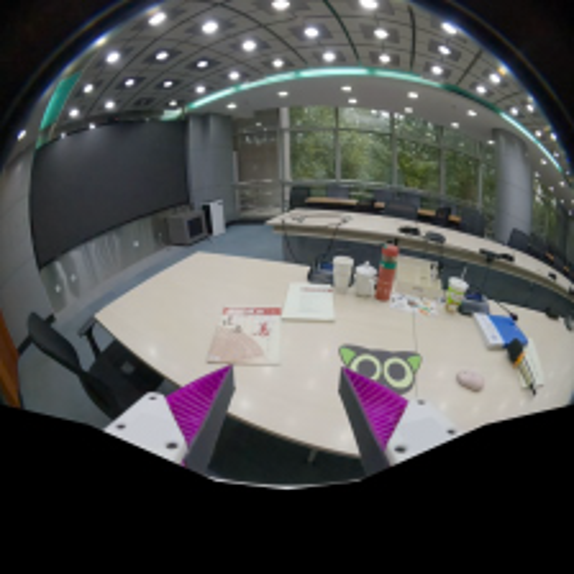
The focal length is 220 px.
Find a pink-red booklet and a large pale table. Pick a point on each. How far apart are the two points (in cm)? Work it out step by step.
Pink-red booklet: at (247, 331), depth ~ 71.1 cm
Large pale table: at (219, 303), depth ~ 86.9 cm
Offset in the image plane ~ 16.3 cm
Depth offset = 86.9 - 71.1 = 15.8 cm
Total distance = sqrt(offset in the image plane**2 + depth offset**2) = sqrt(16.3**2 + 15.8**2) = 22.7 cm
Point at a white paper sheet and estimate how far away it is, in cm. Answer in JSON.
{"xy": [311, 301], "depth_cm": 85.2}
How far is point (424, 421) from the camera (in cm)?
7.5
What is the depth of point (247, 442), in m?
1.019
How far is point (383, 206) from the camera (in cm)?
300.5
